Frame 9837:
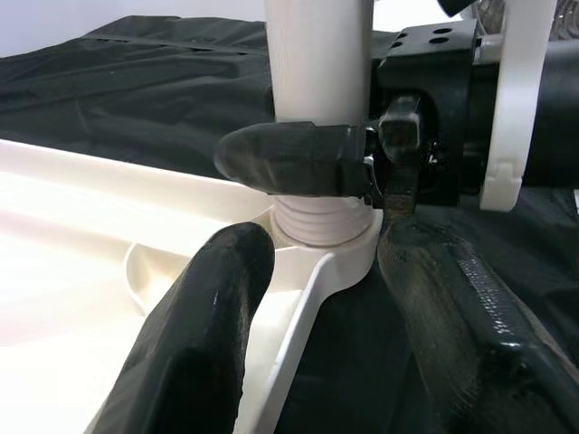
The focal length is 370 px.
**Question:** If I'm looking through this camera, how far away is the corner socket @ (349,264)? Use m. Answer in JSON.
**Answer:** {"estimate_m": 0.189}

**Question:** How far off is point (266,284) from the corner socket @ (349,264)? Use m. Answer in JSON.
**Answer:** {"estimate_m": 0.097}

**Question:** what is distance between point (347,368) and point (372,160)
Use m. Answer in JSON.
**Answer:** {"estimate_m": 0.105}

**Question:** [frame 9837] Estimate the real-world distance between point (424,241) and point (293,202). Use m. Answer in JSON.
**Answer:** {"estimate_m": 0.094}

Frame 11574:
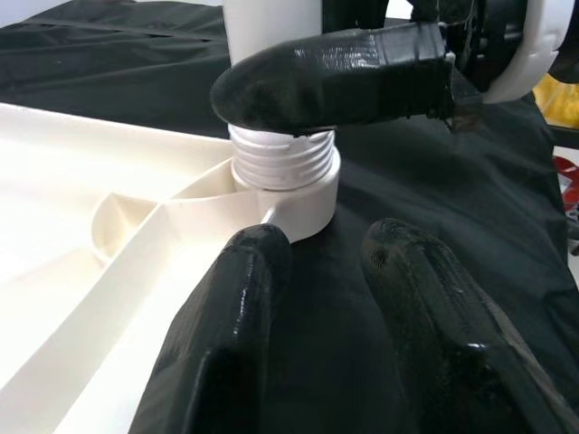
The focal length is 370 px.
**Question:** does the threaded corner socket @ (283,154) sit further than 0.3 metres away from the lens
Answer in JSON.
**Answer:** {"estimate": false}

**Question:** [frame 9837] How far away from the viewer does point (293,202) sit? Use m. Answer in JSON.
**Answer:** {"estimate_m": 0.165}

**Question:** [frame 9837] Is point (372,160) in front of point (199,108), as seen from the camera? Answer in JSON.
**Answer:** {"estimate": true}

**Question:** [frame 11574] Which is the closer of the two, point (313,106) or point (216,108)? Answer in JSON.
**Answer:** {"estimate": "point (313,106)"}

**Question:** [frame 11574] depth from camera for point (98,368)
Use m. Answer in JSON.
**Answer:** {"estimate_m": 0.151}

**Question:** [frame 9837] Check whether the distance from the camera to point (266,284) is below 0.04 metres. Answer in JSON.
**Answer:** {"estimate": false}

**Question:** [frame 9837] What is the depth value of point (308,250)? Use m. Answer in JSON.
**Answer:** {"estimate_m": 0.182}

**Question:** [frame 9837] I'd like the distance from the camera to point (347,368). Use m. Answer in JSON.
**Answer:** {"estimate_m": 0.174}

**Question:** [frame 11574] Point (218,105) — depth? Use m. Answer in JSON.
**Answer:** {"estimate_m": 0.122}

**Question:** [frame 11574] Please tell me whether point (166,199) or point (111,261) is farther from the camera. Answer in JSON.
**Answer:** {"estimate": "point (166,199)"}

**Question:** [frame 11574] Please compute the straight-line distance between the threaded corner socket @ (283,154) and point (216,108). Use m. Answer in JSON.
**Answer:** {"estimate_m": 0.051}

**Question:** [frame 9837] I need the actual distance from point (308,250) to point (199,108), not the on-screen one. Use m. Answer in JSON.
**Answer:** {"estimate_m": 0.229}

